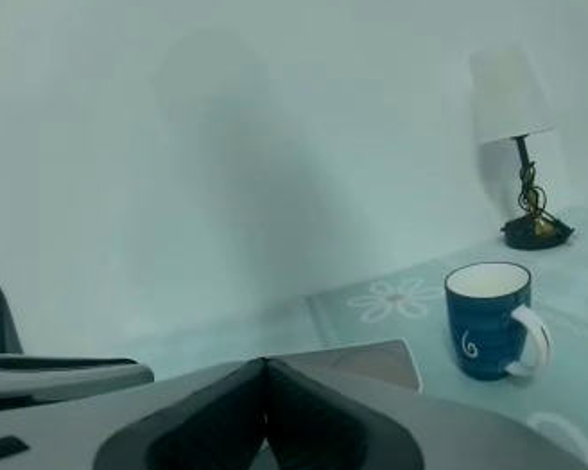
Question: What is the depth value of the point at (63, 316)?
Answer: 0.517 meters.

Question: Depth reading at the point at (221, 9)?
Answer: 0.454 meters.

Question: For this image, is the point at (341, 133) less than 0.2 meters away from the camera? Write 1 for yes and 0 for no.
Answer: 0

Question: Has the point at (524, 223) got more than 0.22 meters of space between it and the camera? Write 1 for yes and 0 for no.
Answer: 1

